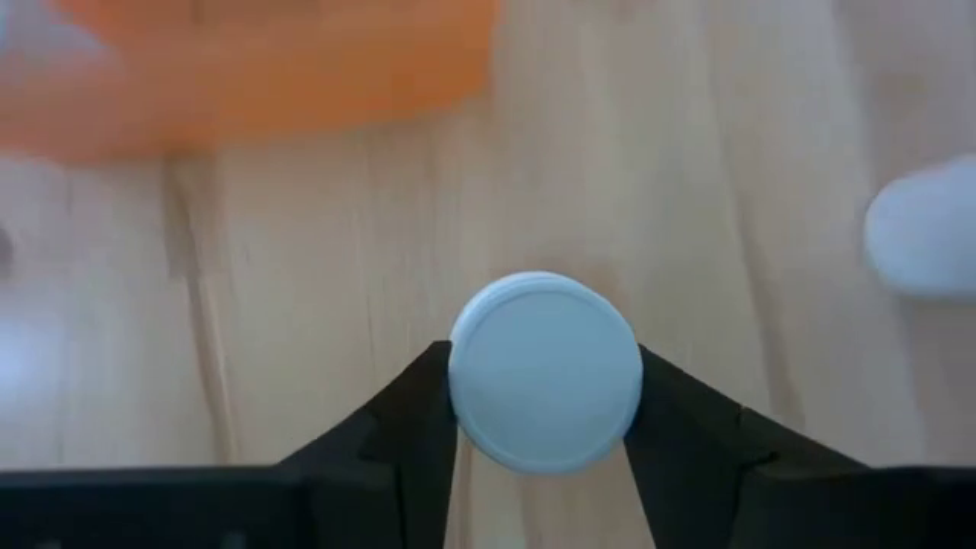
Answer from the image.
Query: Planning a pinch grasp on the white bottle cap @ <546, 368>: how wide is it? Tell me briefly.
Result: About 3.5 cm.
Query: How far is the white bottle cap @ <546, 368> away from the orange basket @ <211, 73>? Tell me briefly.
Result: Approximately 17.2 cm.
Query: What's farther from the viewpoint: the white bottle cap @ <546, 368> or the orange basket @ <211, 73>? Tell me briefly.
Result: I'd go with the orange basket.
